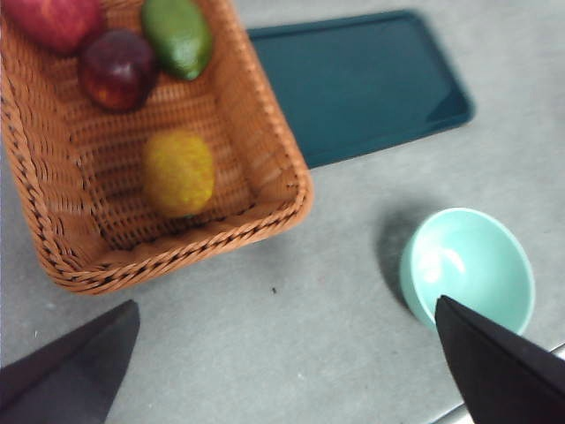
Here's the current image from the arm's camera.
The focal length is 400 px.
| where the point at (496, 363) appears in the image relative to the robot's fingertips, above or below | Below. |
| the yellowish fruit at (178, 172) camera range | 30.1 centimetres. |
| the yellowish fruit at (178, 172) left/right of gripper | Left. |
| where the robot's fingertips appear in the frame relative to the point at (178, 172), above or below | Below. |
